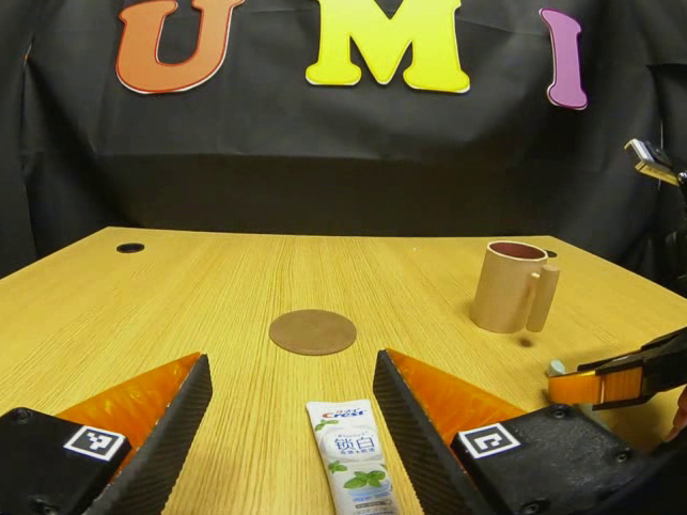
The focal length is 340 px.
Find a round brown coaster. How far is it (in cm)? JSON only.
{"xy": [313, 332], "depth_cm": 31.0}
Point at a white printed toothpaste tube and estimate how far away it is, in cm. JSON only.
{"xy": [341, 418], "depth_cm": 19.1}
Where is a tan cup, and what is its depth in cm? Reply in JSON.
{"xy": [517, 284], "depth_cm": 27.7}
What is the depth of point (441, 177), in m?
0.68
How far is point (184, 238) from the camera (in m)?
0.62
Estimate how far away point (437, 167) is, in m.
0.67
